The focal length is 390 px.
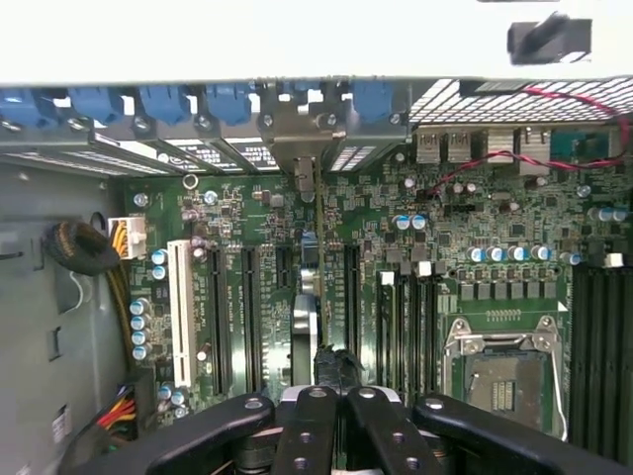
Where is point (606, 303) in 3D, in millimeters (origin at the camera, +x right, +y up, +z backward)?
(182, -38, -241)

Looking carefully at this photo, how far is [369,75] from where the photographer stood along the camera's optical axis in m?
0.08

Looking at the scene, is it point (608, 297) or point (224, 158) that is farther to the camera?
point (608, 297)

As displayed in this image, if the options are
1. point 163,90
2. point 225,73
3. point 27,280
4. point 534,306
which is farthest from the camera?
point 534,306

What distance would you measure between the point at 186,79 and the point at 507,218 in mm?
214

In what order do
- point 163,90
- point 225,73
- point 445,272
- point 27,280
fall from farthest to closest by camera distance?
point 445,272, point 27,280, point 163,90, point 225,73

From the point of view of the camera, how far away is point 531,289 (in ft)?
0.78

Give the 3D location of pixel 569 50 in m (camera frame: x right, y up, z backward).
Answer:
(0.056, 0.043, -0.086)

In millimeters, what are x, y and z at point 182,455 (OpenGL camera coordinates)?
(-28, -45, -81)

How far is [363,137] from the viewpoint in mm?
126

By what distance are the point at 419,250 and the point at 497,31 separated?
160 mm

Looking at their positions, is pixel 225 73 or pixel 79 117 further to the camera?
pixel 79 117

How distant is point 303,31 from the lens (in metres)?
0.08

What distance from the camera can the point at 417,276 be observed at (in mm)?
224

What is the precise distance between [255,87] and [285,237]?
0.12m

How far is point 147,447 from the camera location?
0.266 ft

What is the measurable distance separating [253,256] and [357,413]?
148 mm

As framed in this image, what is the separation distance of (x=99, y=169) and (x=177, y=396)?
13.9 centimetres

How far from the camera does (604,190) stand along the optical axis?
240mm

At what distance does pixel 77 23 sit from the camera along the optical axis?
0.268 ft

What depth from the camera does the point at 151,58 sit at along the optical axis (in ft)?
0.27

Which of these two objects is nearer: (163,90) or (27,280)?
(163,90)

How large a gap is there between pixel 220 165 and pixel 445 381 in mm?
188
